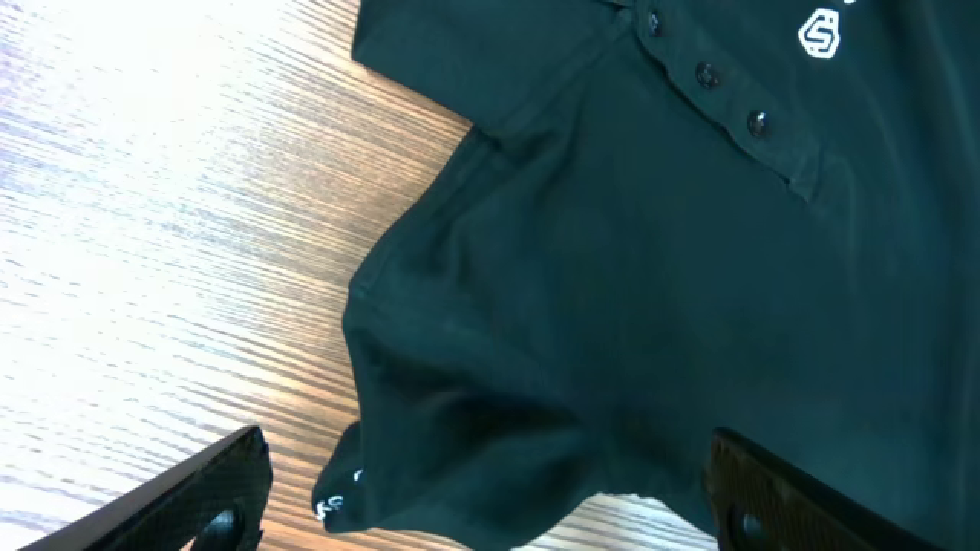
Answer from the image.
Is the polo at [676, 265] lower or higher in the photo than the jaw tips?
higher
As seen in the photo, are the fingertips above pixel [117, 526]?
yes
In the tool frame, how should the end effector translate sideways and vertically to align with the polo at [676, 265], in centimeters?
9.7 cm to the right, 3.7 cm down
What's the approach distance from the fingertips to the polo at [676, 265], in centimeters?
16.5 cm
